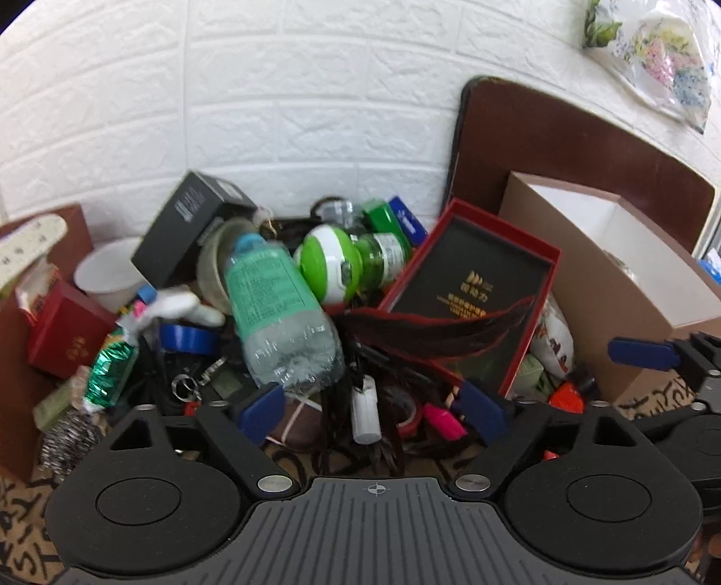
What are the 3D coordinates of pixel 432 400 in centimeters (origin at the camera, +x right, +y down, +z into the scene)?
(4.5, 7.2, 24.7)

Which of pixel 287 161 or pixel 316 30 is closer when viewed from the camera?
pixel 316 30

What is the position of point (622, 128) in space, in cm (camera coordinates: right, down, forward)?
(41.8, -29.8, 38.8)

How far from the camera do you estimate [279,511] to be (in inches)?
2.06

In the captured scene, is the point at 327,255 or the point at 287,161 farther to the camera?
the point at 287,161

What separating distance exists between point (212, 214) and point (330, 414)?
0.18 meters

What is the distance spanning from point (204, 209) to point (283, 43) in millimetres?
204

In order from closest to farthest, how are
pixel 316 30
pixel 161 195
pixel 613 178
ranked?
1. pixel 316 30
2. pixel 161 195
3. pixel 613 178

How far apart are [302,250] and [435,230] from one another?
0.10m

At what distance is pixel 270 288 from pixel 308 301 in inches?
1.13

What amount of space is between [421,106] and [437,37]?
9.3 centimetres

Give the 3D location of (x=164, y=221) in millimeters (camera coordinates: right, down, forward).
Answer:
(-175, -71, 237)

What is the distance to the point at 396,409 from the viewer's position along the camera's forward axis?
24.1 cm

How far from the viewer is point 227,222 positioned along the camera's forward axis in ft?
0.86

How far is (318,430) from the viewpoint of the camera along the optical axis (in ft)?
0.69

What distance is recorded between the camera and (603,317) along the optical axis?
0.28 metres

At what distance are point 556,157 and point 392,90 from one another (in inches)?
10.30

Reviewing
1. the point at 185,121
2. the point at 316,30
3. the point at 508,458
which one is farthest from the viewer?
the point at 185,121

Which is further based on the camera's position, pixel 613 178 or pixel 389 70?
pixel 613 178

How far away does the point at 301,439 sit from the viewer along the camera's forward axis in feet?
0.68

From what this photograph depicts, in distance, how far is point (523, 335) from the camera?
8.51 inches

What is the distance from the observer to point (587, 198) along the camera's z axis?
45.4 centimetres

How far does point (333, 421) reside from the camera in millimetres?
211
